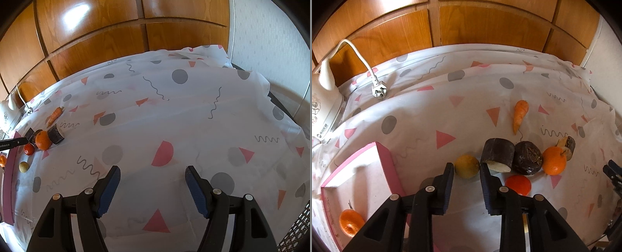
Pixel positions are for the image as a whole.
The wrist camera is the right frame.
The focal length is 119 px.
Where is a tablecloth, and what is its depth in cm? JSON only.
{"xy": [428, 120], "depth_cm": 16.0}
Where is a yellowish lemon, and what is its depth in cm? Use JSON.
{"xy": [467, 165], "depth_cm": 12.1}
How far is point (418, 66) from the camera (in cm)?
22.3
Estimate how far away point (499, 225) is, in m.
0.101
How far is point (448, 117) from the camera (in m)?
0.164
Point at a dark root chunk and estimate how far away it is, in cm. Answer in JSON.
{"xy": [498, 155], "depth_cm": 11.1}
